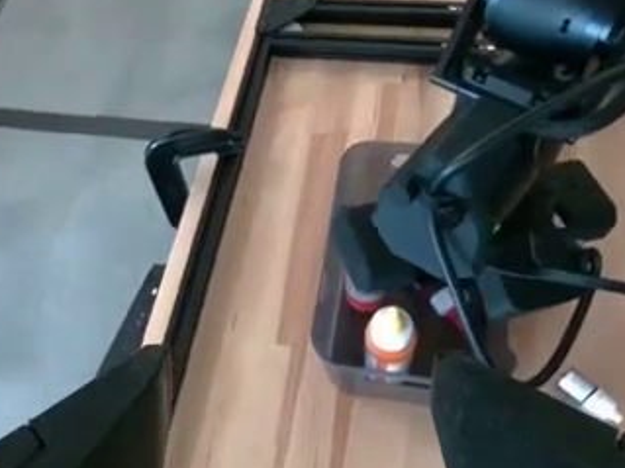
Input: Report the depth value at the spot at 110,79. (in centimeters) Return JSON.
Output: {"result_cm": 195.1}
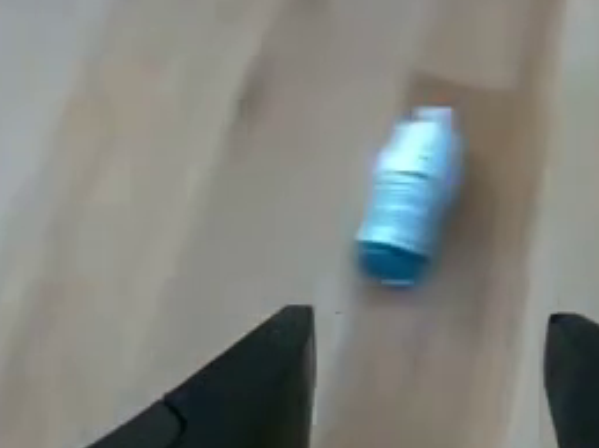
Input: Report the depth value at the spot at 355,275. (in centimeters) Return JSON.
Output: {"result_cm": 19.0}
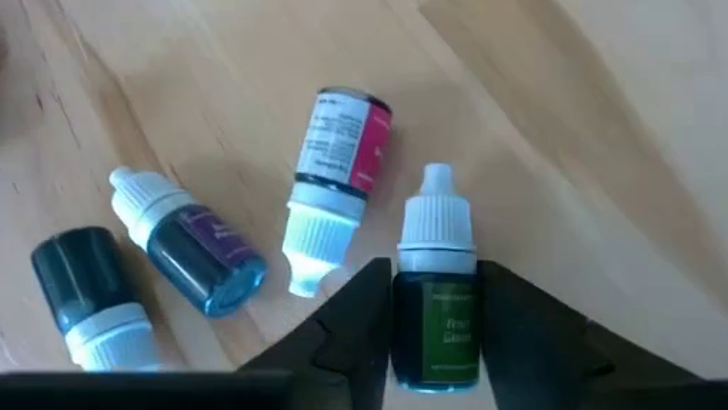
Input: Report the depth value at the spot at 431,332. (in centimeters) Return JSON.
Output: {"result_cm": 9.1}
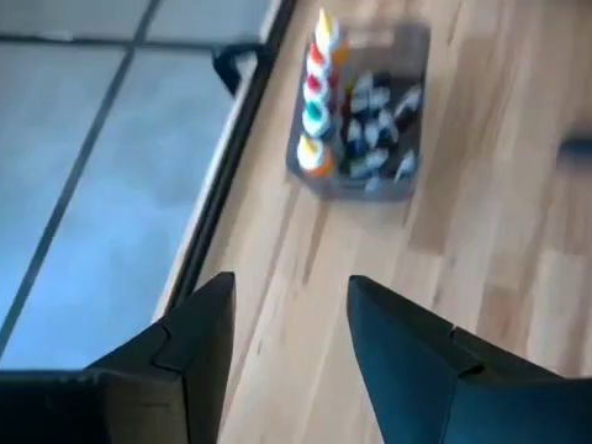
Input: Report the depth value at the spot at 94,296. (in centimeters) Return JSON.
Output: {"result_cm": 152.7}
